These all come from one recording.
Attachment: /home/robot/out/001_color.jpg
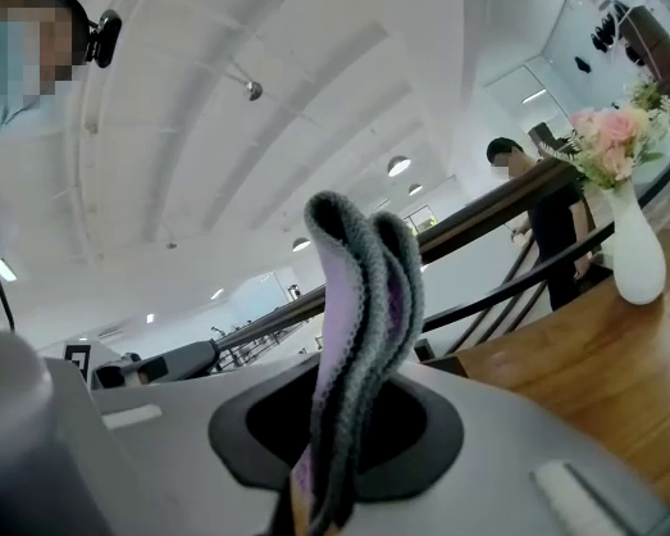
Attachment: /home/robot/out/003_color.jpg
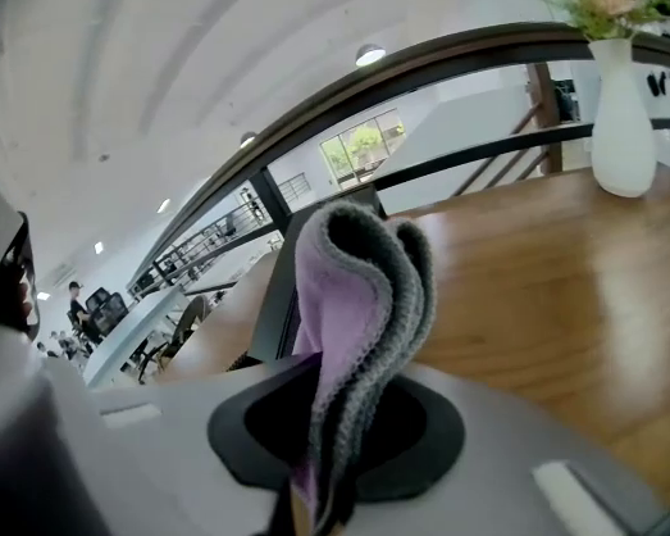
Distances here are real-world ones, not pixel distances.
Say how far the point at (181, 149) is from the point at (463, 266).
22 feet.
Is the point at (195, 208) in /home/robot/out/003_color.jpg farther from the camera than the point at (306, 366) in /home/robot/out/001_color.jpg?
Yes.
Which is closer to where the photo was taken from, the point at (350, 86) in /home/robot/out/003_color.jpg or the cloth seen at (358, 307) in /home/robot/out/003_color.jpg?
The cloth seen at (358, 307) in /home/robot/out/003_color.jpg.
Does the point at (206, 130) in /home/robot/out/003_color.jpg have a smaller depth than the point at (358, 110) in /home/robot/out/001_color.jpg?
No.
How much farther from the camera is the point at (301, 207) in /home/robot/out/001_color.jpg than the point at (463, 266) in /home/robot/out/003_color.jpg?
20 feet.
